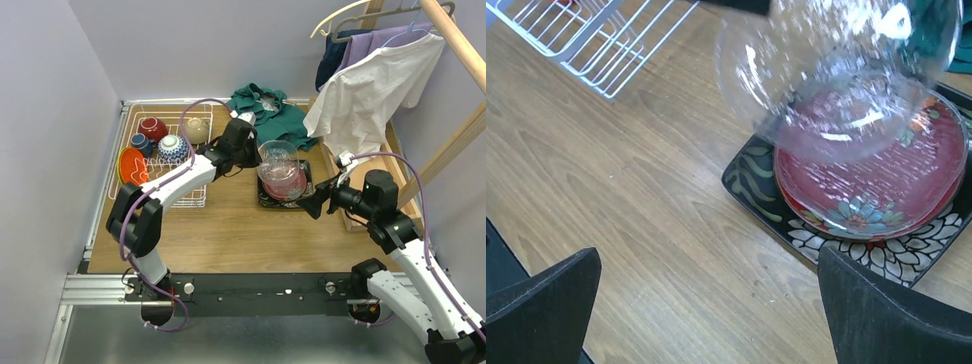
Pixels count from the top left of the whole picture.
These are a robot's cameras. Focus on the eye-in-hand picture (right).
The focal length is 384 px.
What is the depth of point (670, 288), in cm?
37.3
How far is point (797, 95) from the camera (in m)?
0.28
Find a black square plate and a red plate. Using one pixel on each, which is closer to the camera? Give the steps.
Black square plate: pixel (751, 177), depth ≈ 36.4 cm
Red plate: pixel (895, 179), depth ≈ 31.3 cm
Depths: 31.3 < 36.4
Closer to the camera: red plate
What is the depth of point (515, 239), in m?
0.46
